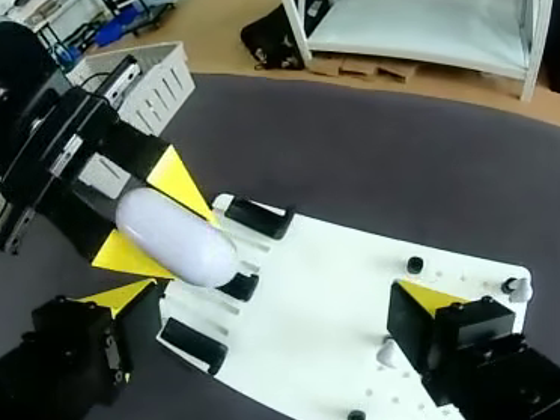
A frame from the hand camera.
How far from the point at (386, 202) is the point at (211, 60) in centimetres? Answer in JSON. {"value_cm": 197.6}
Depth to the point at (386, 202), please. In centimetres, please. Answer in JSON. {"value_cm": 26.8}
From where this photo was taken, how far away is the point at (211, 60) in centimetres? Answer in JSON. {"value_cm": 190.1}
Tell me the distance from the viewpoint to the point at (157, 176). In centimetres, please. Answer in JSON. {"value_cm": 13.4}
The point at (399, 76) further away than the point at (432, 366)? Answer in JSON. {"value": true}
Does the point at (39, 134) lie beyond 6 cm of the camera? Answer in JSON. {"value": true}
please estimate depth for the point at (223, 71)
In centimetres, please. Answer in JSON. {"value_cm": 178.8}
